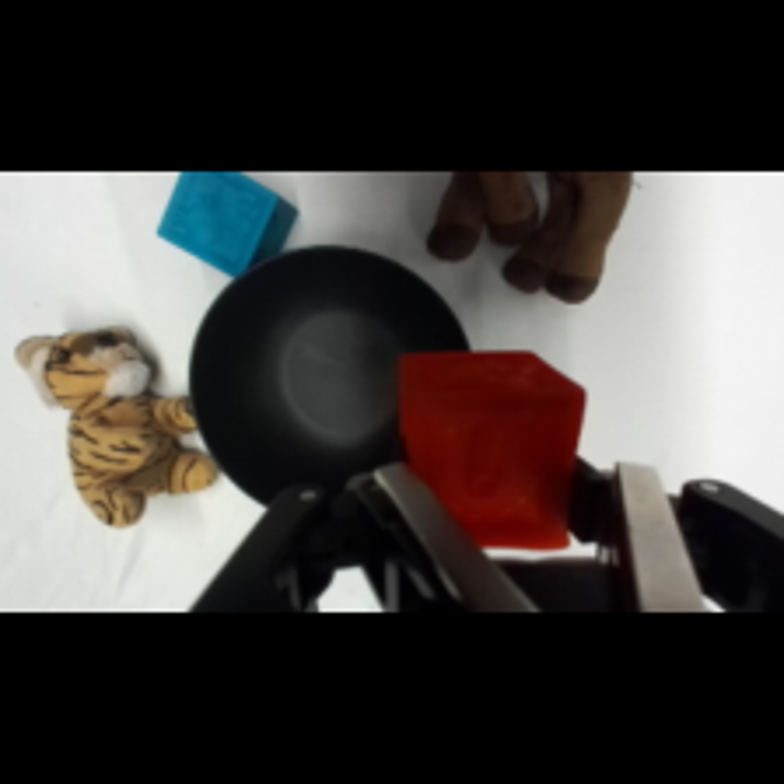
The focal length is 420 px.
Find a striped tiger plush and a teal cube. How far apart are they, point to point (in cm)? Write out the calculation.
Striped tiger plush: at (127, 449), depth ≈ 26.2 cm
Teal cube: at (229, 222), depth ≈ 24.7 cm
Difference across the image ≈ 15.1 cm
Depth difference = 26.2 - 24.7 = 1.5 cm
Total distance = √(difference across the image² + depth difference²) = √(15.1² + 1.5²) = 15.2 cm
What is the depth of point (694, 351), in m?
0.30
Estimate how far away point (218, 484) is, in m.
0.34
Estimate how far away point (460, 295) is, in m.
0.30
